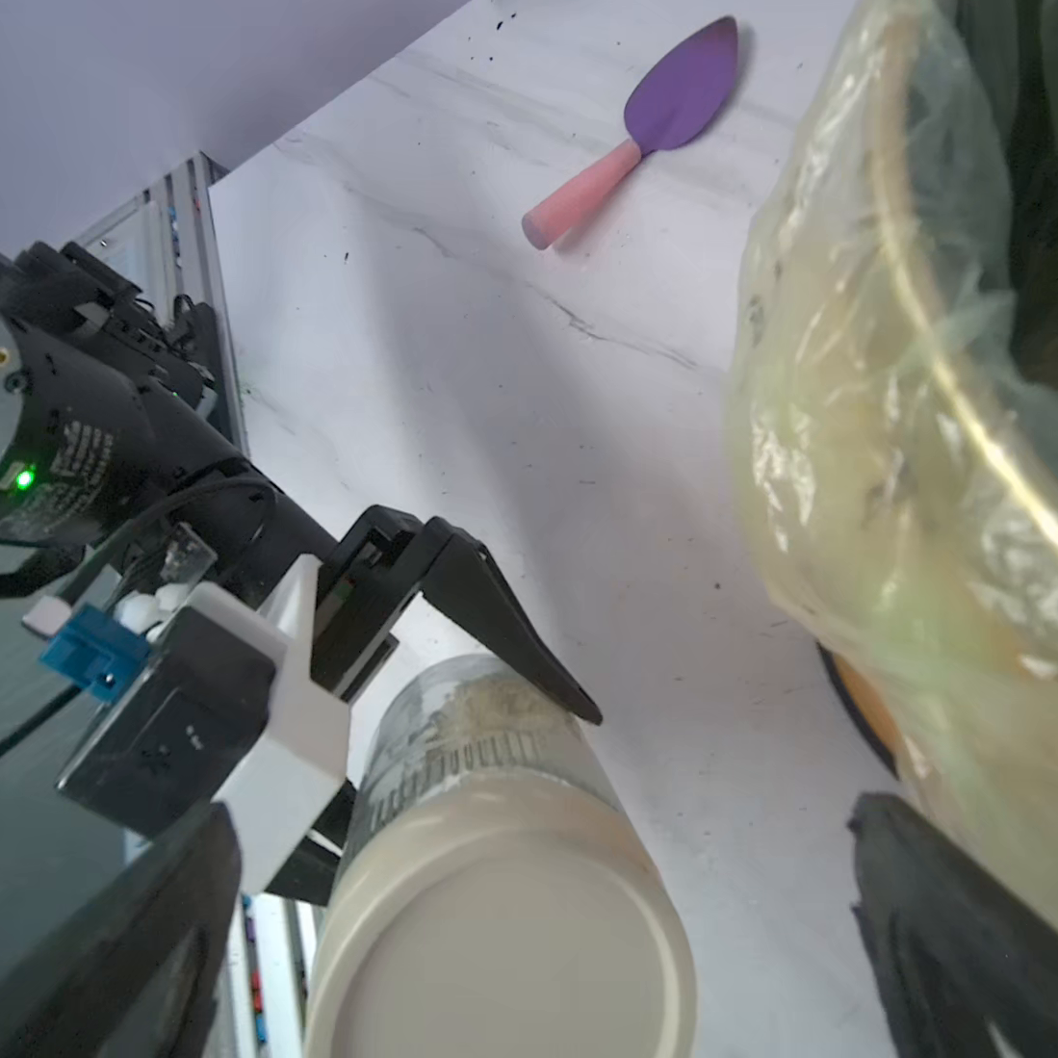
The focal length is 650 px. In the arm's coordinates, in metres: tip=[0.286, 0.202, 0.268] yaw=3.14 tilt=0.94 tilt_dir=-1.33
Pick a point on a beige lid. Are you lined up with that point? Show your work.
Beige lid: pixel (506, 940)
Where the gripper would land if lowered vertically: (607, 826)
Gap right in the image ≈ -0.020 m
Gap up in the image ≈ -0.019 m
Image right, in the arm's axes = (cos(yaw), sin(yaw)) = (cos(3.14), sin(3.14)) = (-1.000, 0.002)
Image up, in the arm's axes = (-sin(yaw), cos(yaw)) = (-0.002, -1.000)
Move = gap right × image right + gap up × image up = -0.020 × (-1.000, 0.002) + (-0.019) × (-0.002, -1.000) = (0.020, 0.019) m
Goal = tip + move = (0.286, 0.202) + (0.020, 0.019) = (0.306, 0.221) m
Length of the move = √(0.020² + 0.019²) = 0.028 m
Lined up (within 0.02 m)? 0.028 ≥ 0.02, so no
